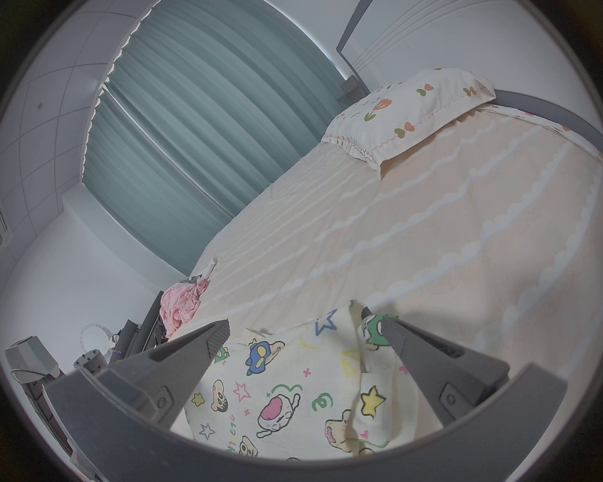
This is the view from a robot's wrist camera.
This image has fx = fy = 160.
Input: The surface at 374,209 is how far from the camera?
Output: 24.7 centimeters.
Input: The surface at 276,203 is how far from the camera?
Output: 70.2 centimeters.
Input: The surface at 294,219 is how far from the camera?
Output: 44.1 centimeters.
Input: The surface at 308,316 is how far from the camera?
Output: 20.5 centimeters.
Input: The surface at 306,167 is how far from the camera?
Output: 75.8 centimeters.
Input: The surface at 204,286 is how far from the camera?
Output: 63.8 centimeters.
